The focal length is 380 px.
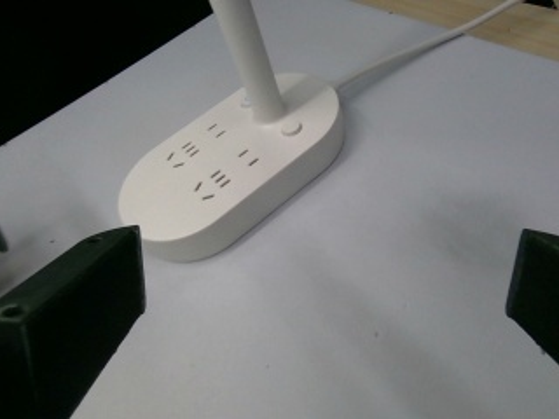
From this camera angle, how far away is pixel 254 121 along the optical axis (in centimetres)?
28.2

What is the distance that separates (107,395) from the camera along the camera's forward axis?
0.727ft

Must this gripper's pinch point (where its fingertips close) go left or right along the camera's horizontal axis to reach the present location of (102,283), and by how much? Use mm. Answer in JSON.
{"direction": "left", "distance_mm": 46}

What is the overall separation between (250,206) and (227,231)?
0.022 meters

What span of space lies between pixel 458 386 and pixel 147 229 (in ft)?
0.649

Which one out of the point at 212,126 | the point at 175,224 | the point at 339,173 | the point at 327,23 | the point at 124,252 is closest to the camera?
the point at 124,252

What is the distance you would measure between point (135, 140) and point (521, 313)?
0.349 m

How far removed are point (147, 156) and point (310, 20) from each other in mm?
244

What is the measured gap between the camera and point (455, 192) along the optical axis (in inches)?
9.37

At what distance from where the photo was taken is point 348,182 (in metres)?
0.267

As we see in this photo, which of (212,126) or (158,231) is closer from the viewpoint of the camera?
(158,231)

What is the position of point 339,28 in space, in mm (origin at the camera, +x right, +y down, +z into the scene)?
(62, -185, 387)

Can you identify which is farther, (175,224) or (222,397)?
(175,224)

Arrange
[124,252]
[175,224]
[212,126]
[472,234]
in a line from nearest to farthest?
1. [124,252]
2. [472,234]
3. [175,224]
4. [212,126]

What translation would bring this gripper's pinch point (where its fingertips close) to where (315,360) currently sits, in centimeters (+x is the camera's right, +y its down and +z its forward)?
(0.8, 7.4, 8.9)

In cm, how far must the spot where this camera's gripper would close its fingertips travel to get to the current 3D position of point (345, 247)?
13.0

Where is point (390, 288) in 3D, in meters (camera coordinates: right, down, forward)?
(0.063, 0.045, 0.213)

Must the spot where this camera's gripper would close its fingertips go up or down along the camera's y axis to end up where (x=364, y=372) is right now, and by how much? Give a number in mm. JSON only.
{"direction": "down", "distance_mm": 77}

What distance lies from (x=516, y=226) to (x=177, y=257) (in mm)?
210

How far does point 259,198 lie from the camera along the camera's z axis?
0.823ft

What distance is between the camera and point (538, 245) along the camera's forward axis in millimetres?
80

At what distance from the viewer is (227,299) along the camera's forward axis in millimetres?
238

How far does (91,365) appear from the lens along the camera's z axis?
73 mm

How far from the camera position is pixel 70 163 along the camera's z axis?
14.48 inches

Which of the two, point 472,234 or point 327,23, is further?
point 327,23

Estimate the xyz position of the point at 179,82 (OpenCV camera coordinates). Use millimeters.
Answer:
(-107, -135, 406)

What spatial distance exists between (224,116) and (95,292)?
0.794ft
